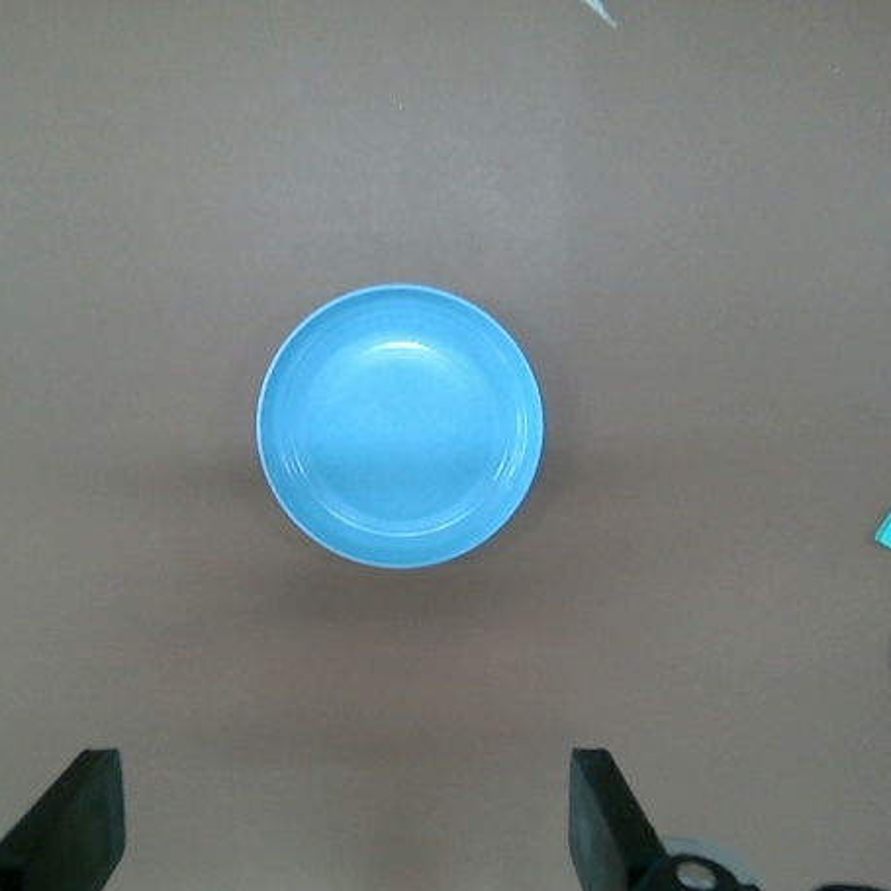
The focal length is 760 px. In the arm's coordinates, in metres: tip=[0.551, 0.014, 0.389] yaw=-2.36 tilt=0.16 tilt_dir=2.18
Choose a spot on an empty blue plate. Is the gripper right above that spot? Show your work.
Empty blue plate: at (400, 425)
Spot straight below the gripper: (396, 430)
Offset right in the image ≈ 0.004 m
Offset up in the image ≈ 0.004 m
Image right, in the arm's axes = (cos(yaw), sin(yaw)) = (cos(-2.36), sin(-2.36)) = (-0.710, -0.704)
Image up, in the arm's axes = (-sin(yaw), cos(yaw)) = (0.704, -0.710)
Move = offset right × image right + offset up × image up = 0.004 × (-0.710, -0.704) + 0.004 × (0.704, -0.710) = (0.000, -0.006) m
New position = tip + move = (0.551, 0.014) + (0.000, -0.006) = (0.551, 0.008) m
Distance to move = √(0.000² + (-0.006)²) = 0.006 m
Lined up (within 0.02 m)? 0.006 < 0.02, so yes
